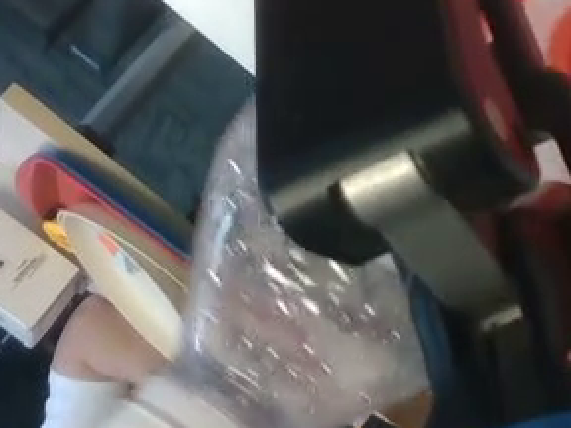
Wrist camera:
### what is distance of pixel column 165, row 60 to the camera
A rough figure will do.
Approximately 162 cm.

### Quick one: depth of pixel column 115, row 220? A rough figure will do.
Approximately 124 cm.

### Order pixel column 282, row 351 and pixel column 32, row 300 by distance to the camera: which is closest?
Pixel column 282, row 351.

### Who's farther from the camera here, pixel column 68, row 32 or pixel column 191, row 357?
Pixel column 68, row 32.

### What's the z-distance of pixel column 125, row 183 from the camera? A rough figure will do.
Approximately 125 cm.

